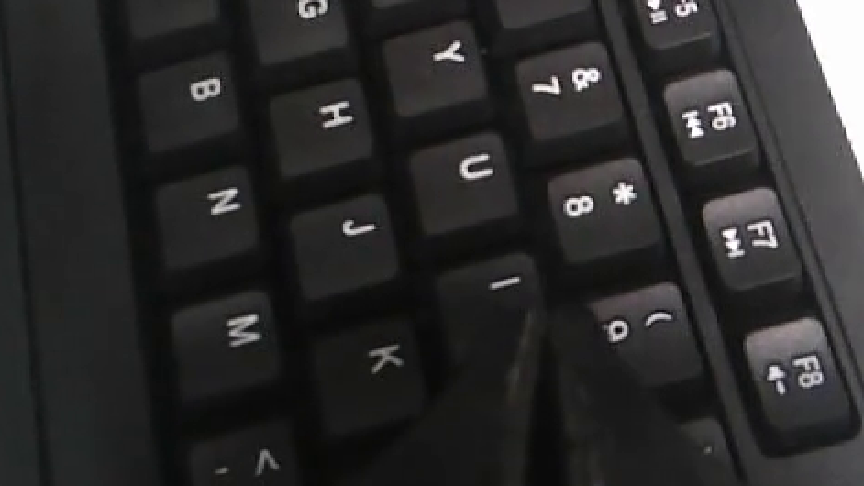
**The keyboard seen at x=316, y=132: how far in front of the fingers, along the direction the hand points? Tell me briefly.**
Approx. 3.0cm.

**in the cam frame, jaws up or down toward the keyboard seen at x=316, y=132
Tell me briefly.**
Move the hand up.

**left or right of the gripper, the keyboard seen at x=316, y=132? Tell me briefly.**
It's left for the keyboard seen at x=316, y=132.

